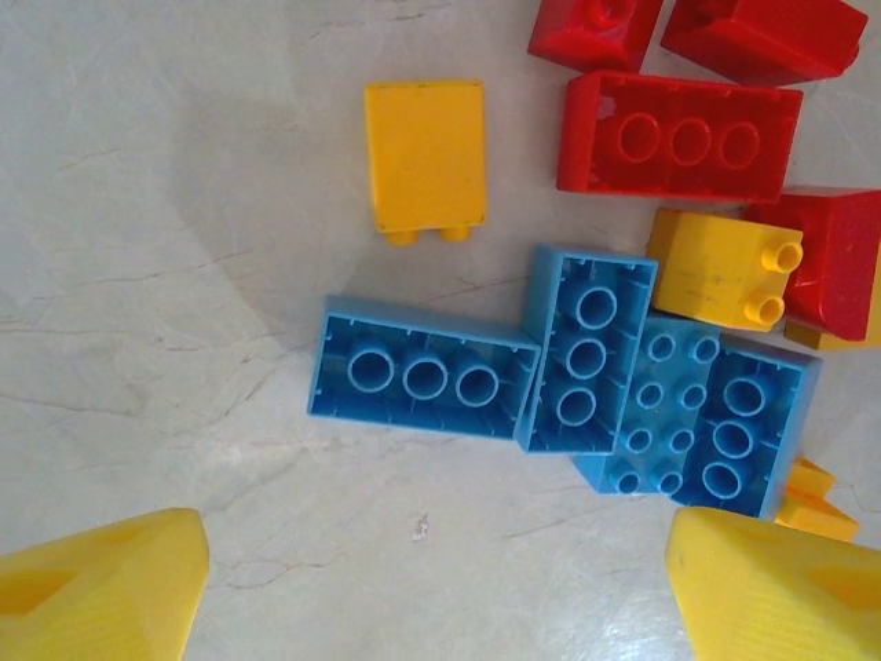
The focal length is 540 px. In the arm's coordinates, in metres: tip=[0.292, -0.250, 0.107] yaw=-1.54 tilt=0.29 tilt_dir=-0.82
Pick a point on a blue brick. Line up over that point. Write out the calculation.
Blue brick: at (395, 365)
Where the gripper would land: (382, 394)
Error right in the picture ≈ 0.004 m
Error up in the picture ≈ 0.007 m
Picture right, in the arm's axes = (cos(yaw), sin(yaw)) = (cos(-1.54), sin(-1.54)) = (0.031, -1.000)
Picture up, in the arm's axes = (-sin(yaw), cos(yaw)) = (1.000, 0.031)
Move = error right × picture right + error up × picture up = 0.004 × (0.031, -1.000) + 0.007 × (1.000, 0.031) = (0.007, -0.004) m
New position = tip + move = (0.292, -0.250) + (0.007, -0.004) = (0.299, -0.254) m
Distance to move = √(0.007² + (-0.004)²) = 0.008 m
Lined up to begin with (within 0.02 m)? 0.008 < 0.02, so yes
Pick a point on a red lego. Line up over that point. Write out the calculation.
Red lego: at (653, 137)
Where the gripper would land: (382, 394)
Error right in the picture ≈ 0.076 m
Error up in the picture ≈ 0.071 m
Picture right, in the arm's axes = (cos(yaw), sin(yaw)) = (cos(-1.54), sin(-1.54)) = (0.031, -1.000)
Picture up, in the arm's axes = (-sin(yaw), cos(yaw)) = (1.000, 0.031)
Move = error right × picture right + error up × picture up = 0.076 × (0.031, -1.000) + 0.071 × (1.000, 0.031) = (0.073, -0.074) m
New position = tip + move = (0.292, -0.250) + (0.073, -0.074) = (0.365, -0.324) m
Distance to move = √(0.073² + (-0.074)²) = 0.104 m
Lined up to begin with (within 0.02 m)? 0.104 ≥ 0.02, so no
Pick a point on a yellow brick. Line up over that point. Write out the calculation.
Yellow brick: at (726, 267)
Where the gripper would land: (382, 394)
Error right in the picture ≈ 0.104 m
Error up in the picture ≈ 0.034 m
Picture right, in the arm's axes = (cos(yaw), sin(yaw)) = (cos(-1.54), sin(-1.54)) = (0.031, -1.000)
Picture up, in the arm's axes = (-sin(yaw), cos(yaw)) = (1.000, 0.031)
Move = error right × picture right + error up × picture up = 0.104 × (0.031, -1.000) + 0.034 × (1.000, 0.031) = (0.037, -0.103) m
New position = tip + move = (0.292, -0.250) + (0.037, -0.103) = (0.329, -0.353) m
Distance to move = √(0.037² + (-0.103)²) = 0.109 m
Lined up to begin with (within 0.02 m)? 0.109 ≥ 0.02, so no
